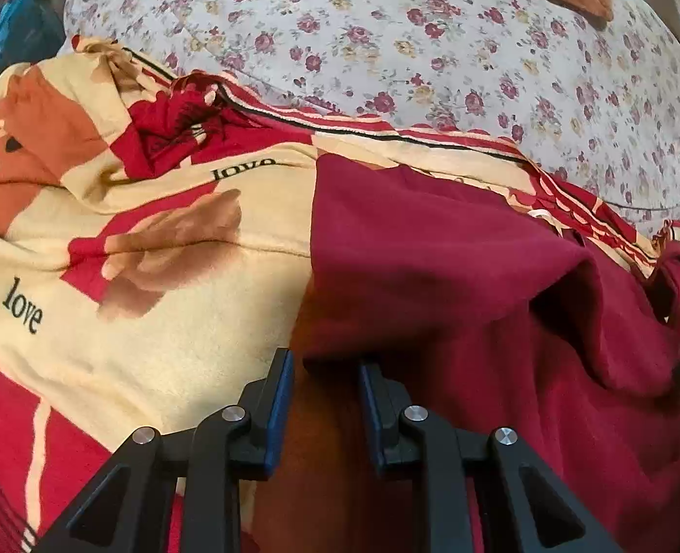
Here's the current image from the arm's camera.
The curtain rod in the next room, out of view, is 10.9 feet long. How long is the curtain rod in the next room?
10.9 feet
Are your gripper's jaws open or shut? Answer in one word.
Open
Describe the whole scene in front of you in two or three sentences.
A plain maroon cloth lies over a cream, red and brown patterned blanket with words printed on it. Behind them is pale fabric covered in small pink and yellowish flowers. My two dark gripper jaws reach in from the bottom of the view.
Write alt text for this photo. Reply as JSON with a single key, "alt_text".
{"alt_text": "A robot gripper's two dark jaws in front of a maroon cloth and a patterned cream and red blanket, with floral fabric behind."}
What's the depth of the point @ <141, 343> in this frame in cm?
11.6 centimetres.
